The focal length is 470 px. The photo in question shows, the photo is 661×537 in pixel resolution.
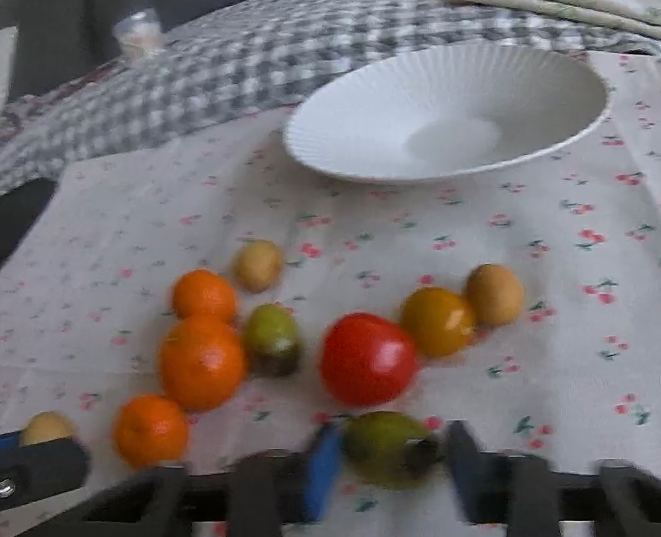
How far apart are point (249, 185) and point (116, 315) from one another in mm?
137

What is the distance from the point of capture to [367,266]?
0.829 feet

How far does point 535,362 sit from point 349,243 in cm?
12.9

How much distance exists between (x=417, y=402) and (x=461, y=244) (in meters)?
0.095

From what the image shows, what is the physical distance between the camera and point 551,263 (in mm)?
211

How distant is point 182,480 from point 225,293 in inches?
6.16

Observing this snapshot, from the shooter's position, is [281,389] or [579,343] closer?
[579,343]

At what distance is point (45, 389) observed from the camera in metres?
0.268

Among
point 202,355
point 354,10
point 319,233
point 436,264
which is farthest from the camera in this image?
point 354,10

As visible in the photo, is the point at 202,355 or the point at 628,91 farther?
the point at 628,91

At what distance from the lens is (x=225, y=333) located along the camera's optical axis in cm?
20.6

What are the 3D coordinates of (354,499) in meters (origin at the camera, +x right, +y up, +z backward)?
(0.007, -0.084, -0.160)

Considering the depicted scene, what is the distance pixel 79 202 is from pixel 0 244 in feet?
0.498

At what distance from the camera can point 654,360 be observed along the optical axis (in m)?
0.155

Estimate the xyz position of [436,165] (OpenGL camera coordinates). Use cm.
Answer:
(6.7, 6.7, -29.7)

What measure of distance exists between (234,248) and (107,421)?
13.2 cm

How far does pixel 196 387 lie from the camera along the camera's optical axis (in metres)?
0.195

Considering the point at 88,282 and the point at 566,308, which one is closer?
the point at 566,308

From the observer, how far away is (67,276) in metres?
0.364

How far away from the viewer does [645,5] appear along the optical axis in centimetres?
35.9

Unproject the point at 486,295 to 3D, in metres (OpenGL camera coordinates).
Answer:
(0.064, -0.011, -0.189)

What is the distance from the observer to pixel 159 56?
606 mm

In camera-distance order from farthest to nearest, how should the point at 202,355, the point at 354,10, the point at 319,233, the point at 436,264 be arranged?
the point at 354,10
the point at 319,233
the point at 436,264
the point at 202,355
